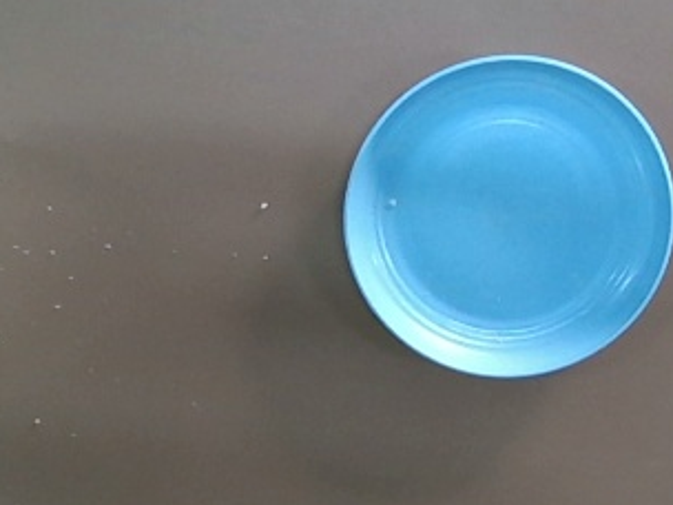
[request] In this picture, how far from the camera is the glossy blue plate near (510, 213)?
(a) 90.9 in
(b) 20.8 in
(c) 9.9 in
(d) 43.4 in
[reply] (b)
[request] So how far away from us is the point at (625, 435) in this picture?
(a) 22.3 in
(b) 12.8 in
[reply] (a)
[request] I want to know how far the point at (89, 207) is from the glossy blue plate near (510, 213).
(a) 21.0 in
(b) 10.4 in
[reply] (b)
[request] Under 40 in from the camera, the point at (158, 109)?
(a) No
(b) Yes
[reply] (b)
